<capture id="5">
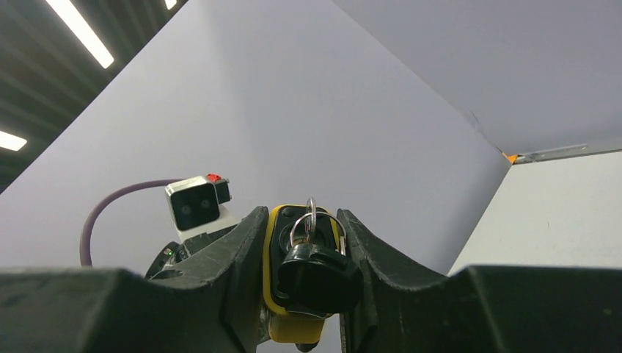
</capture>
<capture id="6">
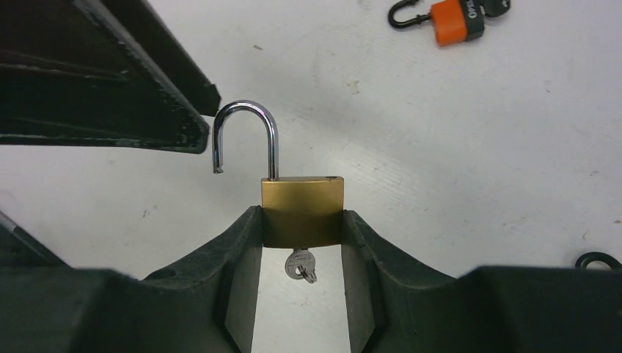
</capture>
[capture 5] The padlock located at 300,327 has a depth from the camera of 11.9 cm.
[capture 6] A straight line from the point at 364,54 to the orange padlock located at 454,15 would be 9.4 cm long.
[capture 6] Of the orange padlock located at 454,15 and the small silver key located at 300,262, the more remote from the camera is the orange padlock.
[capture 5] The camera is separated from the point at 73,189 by 66.6 cm.
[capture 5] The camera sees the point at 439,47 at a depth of 76.9 cm.
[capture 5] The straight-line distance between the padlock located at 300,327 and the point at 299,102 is 72.6 cm.
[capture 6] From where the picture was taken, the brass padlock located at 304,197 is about 13.8 cm away.
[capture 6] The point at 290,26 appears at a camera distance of 36.7 cm.
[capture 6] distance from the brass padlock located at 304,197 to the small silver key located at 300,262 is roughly 3.6 cm
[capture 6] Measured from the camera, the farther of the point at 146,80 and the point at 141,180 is the point at 141,180.
